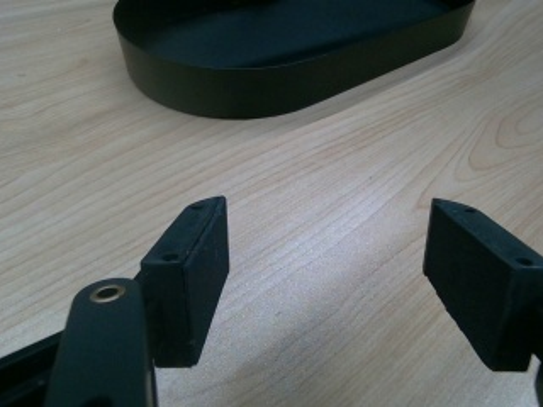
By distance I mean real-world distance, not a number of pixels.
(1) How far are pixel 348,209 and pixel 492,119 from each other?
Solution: 12.4 centimetres
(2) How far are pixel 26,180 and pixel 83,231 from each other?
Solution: 4.7 centimetres
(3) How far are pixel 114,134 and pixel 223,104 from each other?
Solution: 6.1 centimetres
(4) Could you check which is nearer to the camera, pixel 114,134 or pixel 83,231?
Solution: Pixel 83,231
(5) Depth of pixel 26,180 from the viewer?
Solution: 18.0 centimetres
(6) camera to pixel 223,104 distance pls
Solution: 20.6 centimetres
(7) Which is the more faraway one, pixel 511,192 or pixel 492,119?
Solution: Pixel 492,119
